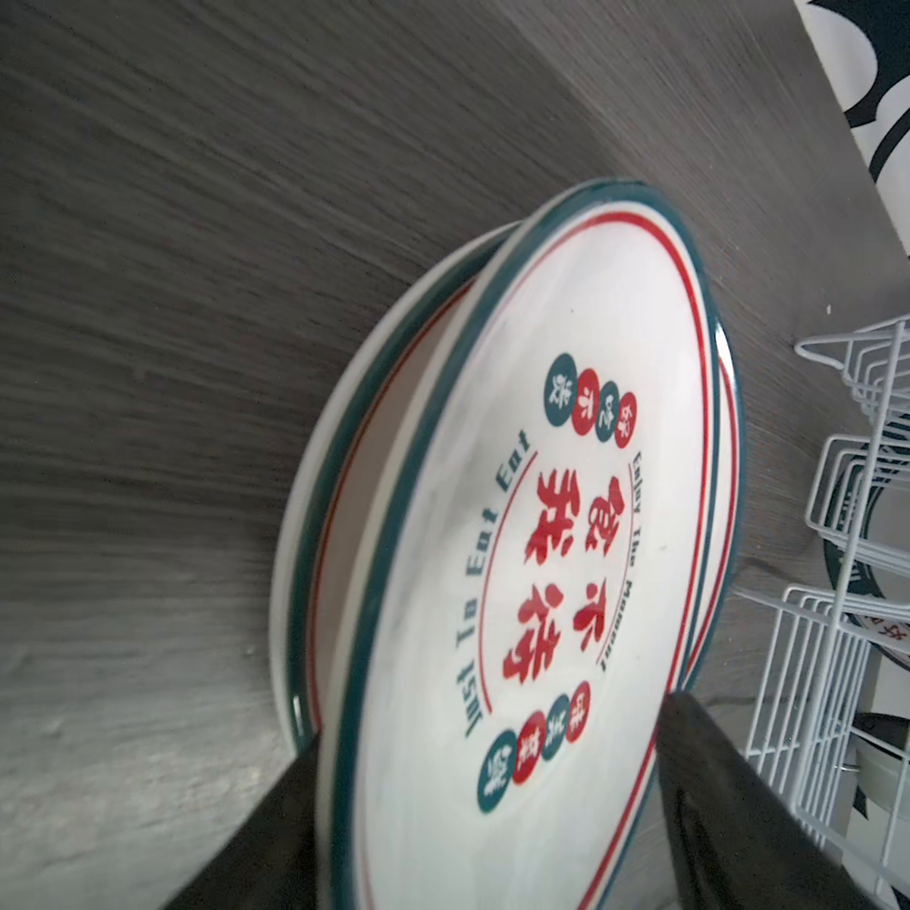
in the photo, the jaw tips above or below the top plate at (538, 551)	below
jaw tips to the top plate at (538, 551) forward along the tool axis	2.4 in
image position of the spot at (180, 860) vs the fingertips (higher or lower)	lower
